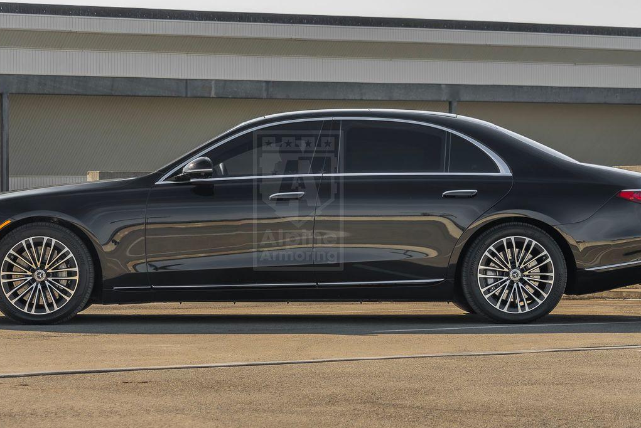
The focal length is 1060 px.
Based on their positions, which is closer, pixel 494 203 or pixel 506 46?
pixel 494 203

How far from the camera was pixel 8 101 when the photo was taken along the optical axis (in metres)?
28.7

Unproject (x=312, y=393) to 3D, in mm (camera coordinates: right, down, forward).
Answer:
(-37, 881, 5204)

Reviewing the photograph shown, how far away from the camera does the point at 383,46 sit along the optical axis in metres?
33.3

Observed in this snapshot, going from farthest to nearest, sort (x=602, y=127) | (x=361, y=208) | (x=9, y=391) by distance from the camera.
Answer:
(x=602, y=127) → (x=361, y=208) → (x=9, y=391)

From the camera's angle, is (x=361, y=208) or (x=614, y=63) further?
(x=614, y=63)

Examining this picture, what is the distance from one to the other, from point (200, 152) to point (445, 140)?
190 centimetres

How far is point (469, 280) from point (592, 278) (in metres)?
0.94

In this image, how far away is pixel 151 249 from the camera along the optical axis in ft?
26.1

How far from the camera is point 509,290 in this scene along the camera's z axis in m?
8.12

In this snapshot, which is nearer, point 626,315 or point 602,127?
point 626,315

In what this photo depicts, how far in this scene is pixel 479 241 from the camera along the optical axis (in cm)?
809

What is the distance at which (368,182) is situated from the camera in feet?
26.4

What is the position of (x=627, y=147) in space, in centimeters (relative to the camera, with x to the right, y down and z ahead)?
(1028, -224, 3557)

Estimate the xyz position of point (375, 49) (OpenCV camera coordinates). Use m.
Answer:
(1.74, -5.19, 33.26)

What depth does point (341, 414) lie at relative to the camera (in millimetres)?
4703

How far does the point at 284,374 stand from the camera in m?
5.73

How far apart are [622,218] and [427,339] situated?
6.52 feet

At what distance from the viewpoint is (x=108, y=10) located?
106 ft

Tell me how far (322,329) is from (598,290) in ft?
7.14

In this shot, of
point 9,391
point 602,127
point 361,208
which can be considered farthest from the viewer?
point 602,127

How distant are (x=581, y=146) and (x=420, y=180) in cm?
2796

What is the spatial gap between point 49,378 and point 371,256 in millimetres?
3051
